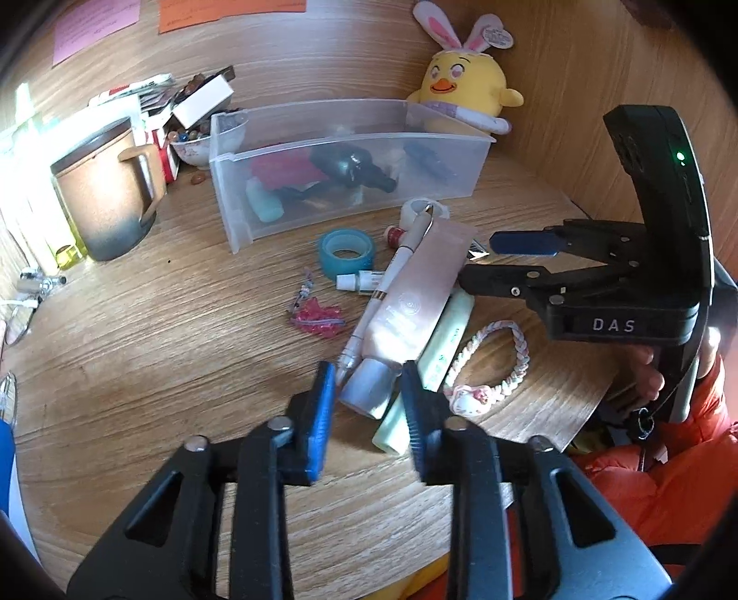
**Can you tell how far the wood-grain desk at [139, 323] is from the camera?**
5.8 inches.

**Compare the white pen at [401, 263] with the yellow plush chick at [466, 88]: which one is closer to the camera?**
The white pen.

**How distant is the yellow plush chick at [466, 88] from the blue tape roll at [347, 249]?**
13.0 inches.

**Give me the range from the camera to the blue tape roll at [347, 249].**
8.0 inches.

**Is distance camera to the spot at [386, 355] smaller than 2.1 inches?**
Nope.

**Could you estimate how far the pale green tube at [448, 333] is from the camera?**
5.9 inches.

**Estimate depth: the pink tube at [415, 296].**
5.9 inches.

**Determine the distance from the wood-grain desk at [139, 323] to the white pen at [401, 263].**
7.2 inches.

